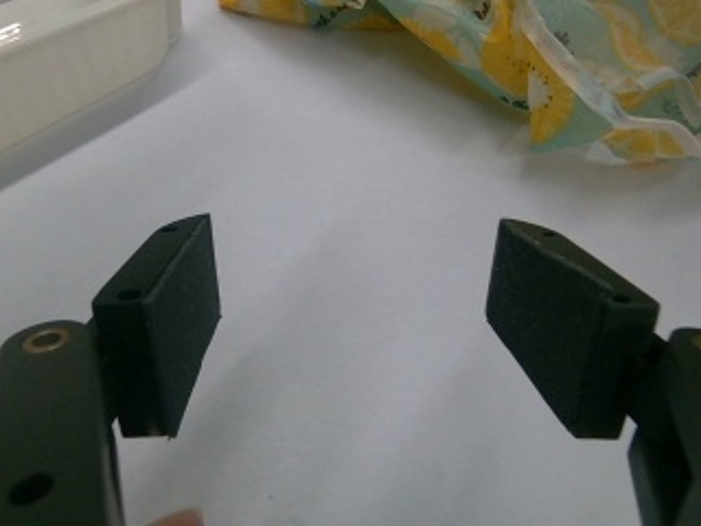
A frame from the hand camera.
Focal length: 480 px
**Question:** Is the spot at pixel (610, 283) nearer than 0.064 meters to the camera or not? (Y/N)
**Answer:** N

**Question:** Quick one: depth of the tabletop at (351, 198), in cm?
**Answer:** 18.6 centimeters

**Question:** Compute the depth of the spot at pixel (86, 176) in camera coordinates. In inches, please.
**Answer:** 6.5 inches

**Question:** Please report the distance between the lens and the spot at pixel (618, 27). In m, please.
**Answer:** 0.211 meters

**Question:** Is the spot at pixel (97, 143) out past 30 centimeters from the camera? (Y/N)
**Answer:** N

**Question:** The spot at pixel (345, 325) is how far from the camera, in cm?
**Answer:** 15.9 centimeters

